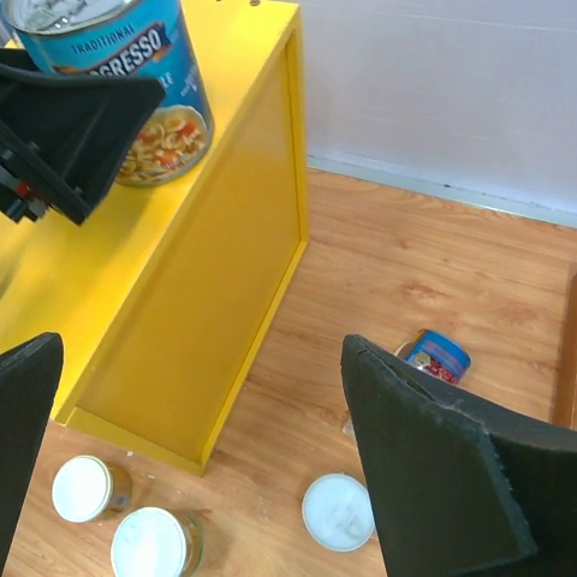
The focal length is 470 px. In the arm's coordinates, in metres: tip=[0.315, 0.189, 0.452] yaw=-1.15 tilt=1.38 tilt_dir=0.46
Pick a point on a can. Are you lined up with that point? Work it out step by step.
Can: pixel (91, 487)
Going straight down, the gripper lands at: (286, 488)
Gap right in the picture ≈ -0.202 m
Gap up in the picture ≈ -0.003 m
Picture right, in the arm's axes = (cos(yaw), sin(yaw)) = (cos(-1.15), sin(-1.15)) = (0.408, -0.913)
Picture up, in the arm's axes = (-sin(yaw), cos(yaw)) = (0.913, 0.408)
Move = gap right * picture right + gap up * picture up = -0.202 * (0.408, -0.913) + (-0.003) * (0.913, 0.408) = (-0.085, 0.183) m
New position = tip + move = (0.315, 0.189) + (-0.085, 0.183) = (0.230, 0.372) m
Length of the move = sqrt((-0.085)^2 + 0.183^2) = 0.202 m
Lined up (within 0.02 m)? 0.202 >= 0.02, so no
